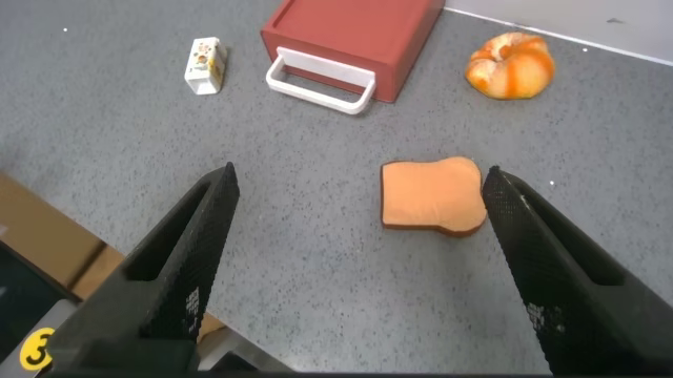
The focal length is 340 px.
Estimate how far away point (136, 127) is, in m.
0.53
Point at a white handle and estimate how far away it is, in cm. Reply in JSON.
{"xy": [311, 63], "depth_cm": 47.0}
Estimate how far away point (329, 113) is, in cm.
48.9
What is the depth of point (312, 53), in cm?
45.7
